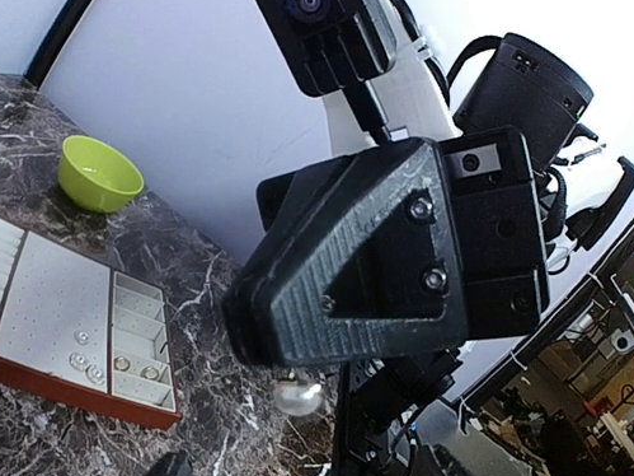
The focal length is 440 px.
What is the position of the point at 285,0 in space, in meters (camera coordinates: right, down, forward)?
(-0.010, -0.079, 0.131)

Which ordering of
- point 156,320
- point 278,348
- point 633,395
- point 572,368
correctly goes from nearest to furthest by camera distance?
point 278,348 → point 156,320 → point 633,395 → point 572,368

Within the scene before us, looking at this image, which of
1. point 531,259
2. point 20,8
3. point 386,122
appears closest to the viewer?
point 531,259

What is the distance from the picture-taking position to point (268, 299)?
82 millimetres

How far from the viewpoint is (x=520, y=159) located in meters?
0.135

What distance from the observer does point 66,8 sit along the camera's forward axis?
1.996ft

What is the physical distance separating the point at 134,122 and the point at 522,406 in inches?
147.03

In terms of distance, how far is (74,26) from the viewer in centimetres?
64.3

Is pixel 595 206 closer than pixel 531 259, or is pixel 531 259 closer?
pixel 531 259

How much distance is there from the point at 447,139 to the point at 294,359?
0.333 ft

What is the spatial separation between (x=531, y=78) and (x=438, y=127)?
0.233 ft

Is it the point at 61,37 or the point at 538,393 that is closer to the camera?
the point at 61,37

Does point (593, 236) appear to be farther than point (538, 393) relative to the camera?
No

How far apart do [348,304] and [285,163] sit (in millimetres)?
565

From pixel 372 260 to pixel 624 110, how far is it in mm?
701

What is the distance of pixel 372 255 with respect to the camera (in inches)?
5.24

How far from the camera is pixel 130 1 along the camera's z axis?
24.86 inches

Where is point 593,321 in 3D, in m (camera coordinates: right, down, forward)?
(0.509, 0.150, 0.680)

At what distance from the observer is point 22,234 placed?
0.321 meters

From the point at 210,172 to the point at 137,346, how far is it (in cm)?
41.3

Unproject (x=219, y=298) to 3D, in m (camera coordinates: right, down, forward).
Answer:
(-0.121, 0.075, 0.530)

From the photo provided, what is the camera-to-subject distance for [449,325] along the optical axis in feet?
0.417

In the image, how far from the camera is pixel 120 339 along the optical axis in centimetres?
32.2
